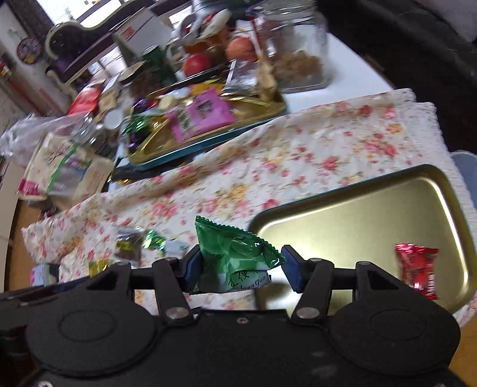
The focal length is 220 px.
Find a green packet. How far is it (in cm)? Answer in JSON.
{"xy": [237, 258], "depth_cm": 12.0}
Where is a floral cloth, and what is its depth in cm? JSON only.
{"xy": [317, 149], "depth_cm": 33.1}
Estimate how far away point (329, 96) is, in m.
0.38
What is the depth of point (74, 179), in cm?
36.8
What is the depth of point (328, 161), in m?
0.32
